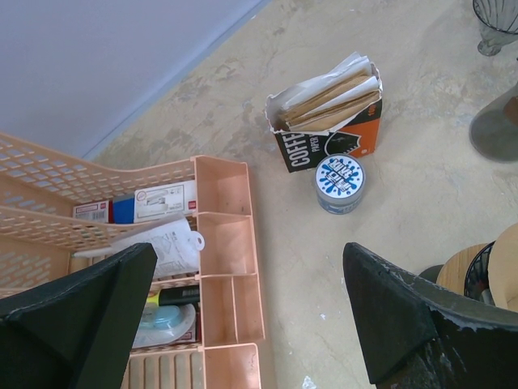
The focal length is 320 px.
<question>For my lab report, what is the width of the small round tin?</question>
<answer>That'd be about 2.4 in.</answer>
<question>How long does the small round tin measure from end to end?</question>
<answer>around 3.4 in</answer>
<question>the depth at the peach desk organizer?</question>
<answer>17.6 in from the camera.</answer>
